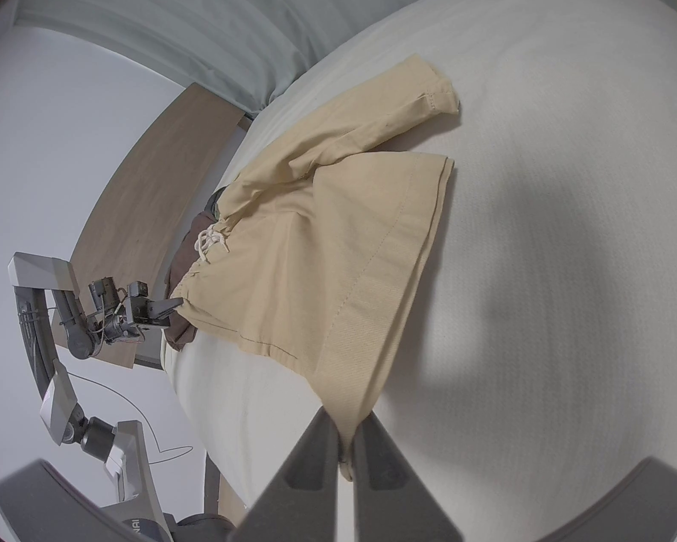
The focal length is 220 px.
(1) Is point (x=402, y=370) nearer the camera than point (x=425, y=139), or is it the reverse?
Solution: Point (x=402, y=370)
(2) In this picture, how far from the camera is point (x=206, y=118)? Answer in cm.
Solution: Approx. 100.3 cm
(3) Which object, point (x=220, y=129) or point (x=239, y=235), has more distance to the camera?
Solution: Point (x=220, y=129)
